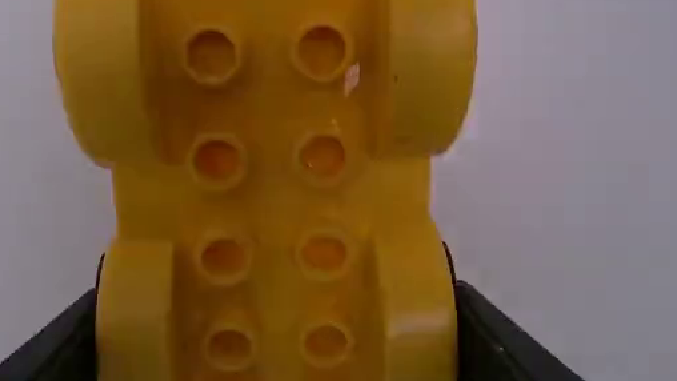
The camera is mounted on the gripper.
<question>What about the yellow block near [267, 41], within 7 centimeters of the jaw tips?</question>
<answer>yes</answer>
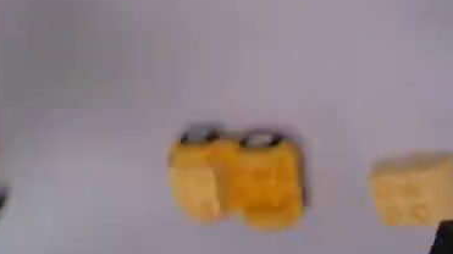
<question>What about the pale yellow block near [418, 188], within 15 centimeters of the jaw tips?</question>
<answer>no</answer>
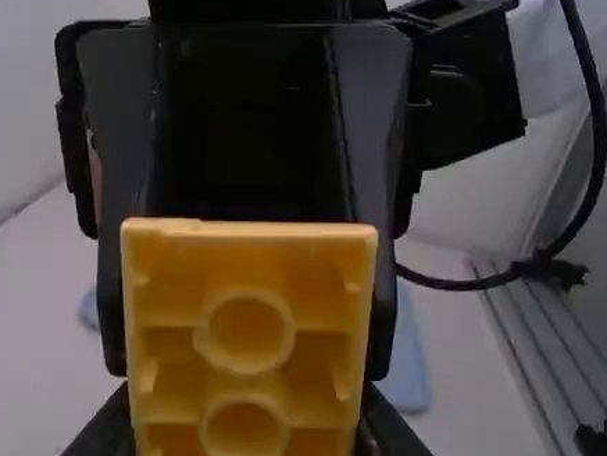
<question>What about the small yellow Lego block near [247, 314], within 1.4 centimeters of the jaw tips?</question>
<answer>no</answer>
